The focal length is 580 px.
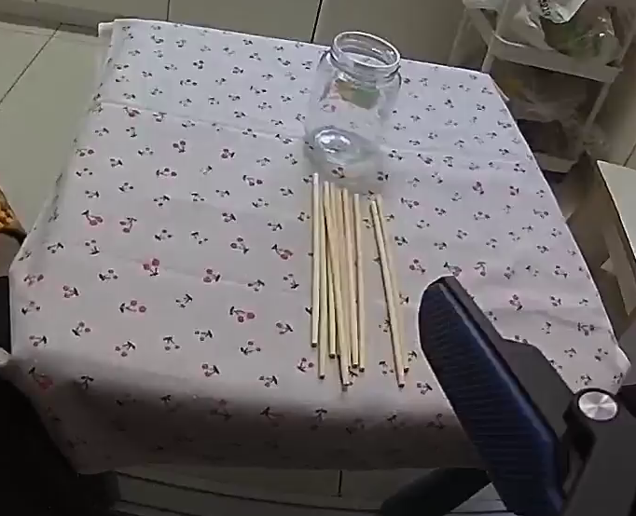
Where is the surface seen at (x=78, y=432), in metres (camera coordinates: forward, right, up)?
(0.391, -0.168, -0.138)

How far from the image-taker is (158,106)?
1.866 ft

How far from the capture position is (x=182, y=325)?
0.412m

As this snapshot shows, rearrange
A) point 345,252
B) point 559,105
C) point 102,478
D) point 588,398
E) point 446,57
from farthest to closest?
point 446,57 > point 559,105 > point 102,478 > point 345,252 > point 588,398

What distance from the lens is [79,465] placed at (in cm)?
41.9

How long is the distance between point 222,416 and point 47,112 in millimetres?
1011

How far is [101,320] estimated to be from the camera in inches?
15.38

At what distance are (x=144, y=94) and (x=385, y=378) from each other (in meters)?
0.385

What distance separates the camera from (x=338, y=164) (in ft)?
1.913

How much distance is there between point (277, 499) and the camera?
0.773m

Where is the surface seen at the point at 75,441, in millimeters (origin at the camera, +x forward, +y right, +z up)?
(400, -174, -150)

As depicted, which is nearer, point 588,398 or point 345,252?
point 588,398

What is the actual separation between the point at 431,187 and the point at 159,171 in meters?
0.278

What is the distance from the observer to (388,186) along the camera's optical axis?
0.580m

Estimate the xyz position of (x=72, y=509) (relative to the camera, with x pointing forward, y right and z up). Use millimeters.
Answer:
(362, -161, -191)

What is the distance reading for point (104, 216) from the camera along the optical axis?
0.455 metres

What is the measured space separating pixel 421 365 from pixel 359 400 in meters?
0.063

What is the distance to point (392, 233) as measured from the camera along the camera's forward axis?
53.7 centimetres

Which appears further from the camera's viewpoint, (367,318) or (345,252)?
(345,252)

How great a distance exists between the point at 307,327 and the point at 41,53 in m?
1.192

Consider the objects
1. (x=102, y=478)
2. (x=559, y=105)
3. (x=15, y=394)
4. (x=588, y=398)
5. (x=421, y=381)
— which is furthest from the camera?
(x=559, y=105)

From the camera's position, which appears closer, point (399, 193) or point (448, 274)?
point (448, 274)

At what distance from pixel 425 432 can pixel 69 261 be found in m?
0.303
